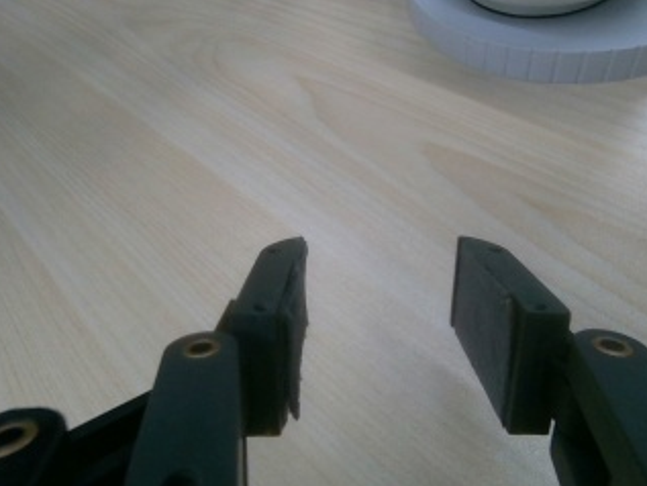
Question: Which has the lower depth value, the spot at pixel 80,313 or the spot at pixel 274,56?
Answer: Looks like the spot at pixel 80,313.

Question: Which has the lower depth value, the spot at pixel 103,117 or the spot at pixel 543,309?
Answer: Looks like the spot at pixel 543,309.

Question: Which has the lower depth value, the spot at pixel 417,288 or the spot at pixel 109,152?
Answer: Looks like the spot at pixel 417,288.

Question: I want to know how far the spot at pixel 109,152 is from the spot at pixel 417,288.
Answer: Close to 17.6 centimeters.

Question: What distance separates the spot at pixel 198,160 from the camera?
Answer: About 21.4 centimeters.

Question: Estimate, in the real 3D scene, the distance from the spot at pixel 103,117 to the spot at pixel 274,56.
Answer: Estimated: 10.2 centimeters.

